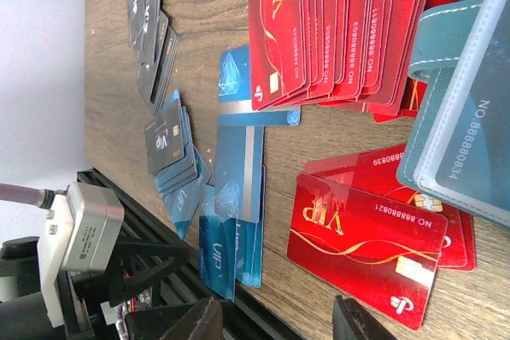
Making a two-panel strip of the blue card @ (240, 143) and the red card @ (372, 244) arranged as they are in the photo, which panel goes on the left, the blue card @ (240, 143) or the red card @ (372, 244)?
the blue card
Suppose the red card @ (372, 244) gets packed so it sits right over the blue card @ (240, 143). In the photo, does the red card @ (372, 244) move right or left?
left
